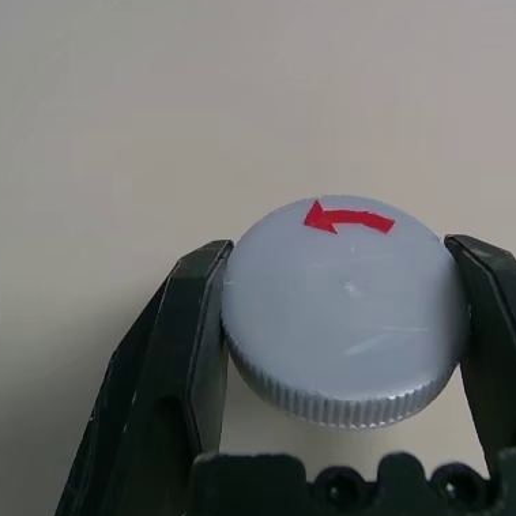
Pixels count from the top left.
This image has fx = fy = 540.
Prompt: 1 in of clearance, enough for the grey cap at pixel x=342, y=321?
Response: no

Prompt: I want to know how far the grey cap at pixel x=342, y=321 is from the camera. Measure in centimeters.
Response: 10.2

